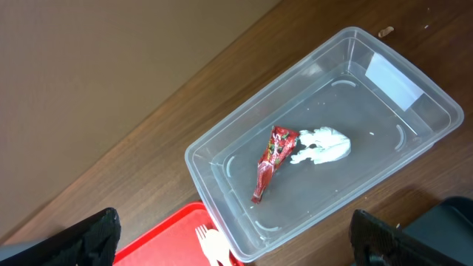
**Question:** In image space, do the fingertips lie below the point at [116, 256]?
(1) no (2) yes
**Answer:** (1)

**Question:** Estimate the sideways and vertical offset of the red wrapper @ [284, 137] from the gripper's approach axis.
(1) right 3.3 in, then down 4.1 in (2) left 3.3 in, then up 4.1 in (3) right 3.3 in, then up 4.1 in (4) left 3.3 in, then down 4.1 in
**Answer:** (1)

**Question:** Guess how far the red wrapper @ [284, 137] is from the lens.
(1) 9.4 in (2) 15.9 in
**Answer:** (2)

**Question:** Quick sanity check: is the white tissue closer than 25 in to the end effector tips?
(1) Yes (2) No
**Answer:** (1)

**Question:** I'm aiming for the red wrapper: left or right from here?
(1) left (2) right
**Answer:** (2)

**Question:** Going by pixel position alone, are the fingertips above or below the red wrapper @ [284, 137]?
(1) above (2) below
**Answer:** (2)

